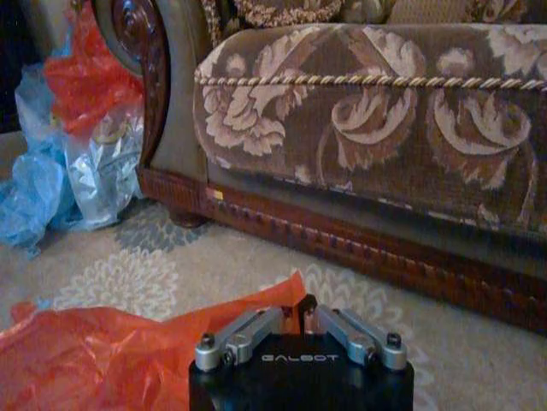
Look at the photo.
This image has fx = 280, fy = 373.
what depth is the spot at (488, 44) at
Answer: 41.9 centimetres, roughly.
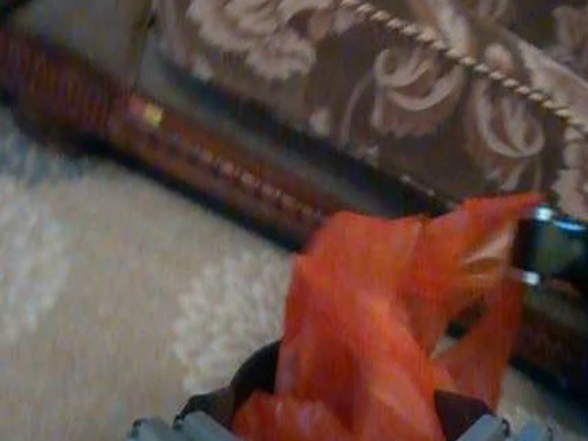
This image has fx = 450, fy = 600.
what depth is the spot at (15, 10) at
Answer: 76.0 centimetres, roughly.
